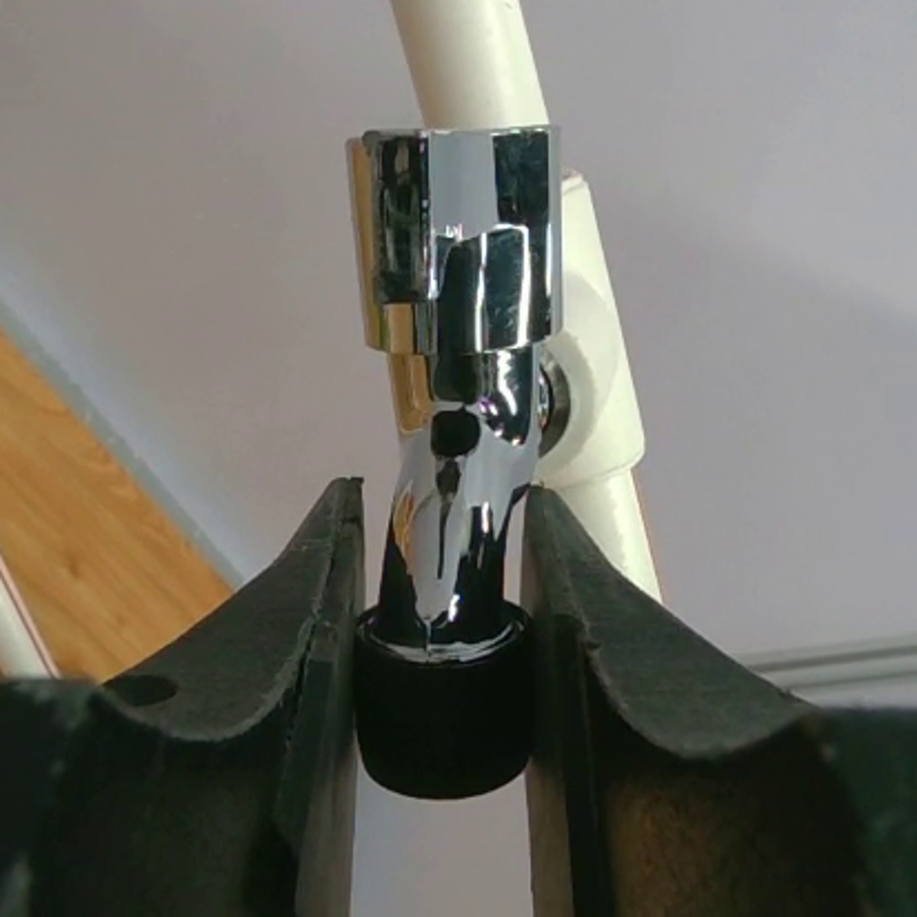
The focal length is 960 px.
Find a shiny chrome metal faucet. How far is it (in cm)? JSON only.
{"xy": [451, 189], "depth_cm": 11.2}
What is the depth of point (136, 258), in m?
0.59
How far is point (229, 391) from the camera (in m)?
0.67
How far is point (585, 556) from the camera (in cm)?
11.4
